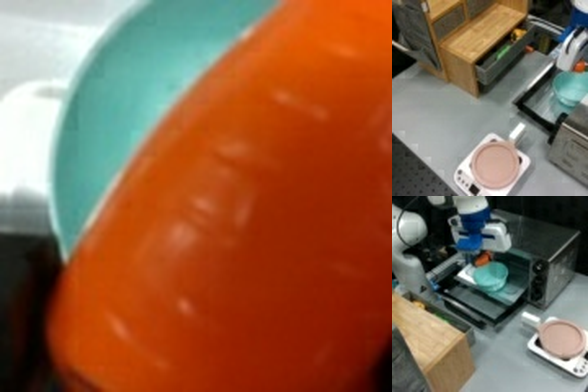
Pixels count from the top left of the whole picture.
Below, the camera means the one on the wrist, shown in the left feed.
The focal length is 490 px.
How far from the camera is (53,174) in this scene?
142 millimetres

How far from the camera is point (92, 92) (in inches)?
5.61

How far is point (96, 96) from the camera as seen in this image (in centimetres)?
14.5

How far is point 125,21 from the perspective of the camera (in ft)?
0.418

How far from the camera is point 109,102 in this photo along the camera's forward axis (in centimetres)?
15.1

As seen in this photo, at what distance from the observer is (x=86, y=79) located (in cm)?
13.6

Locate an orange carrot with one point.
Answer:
(246, 230)

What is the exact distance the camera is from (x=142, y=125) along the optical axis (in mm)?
159

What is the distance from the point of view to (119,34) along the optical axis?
0.131 m
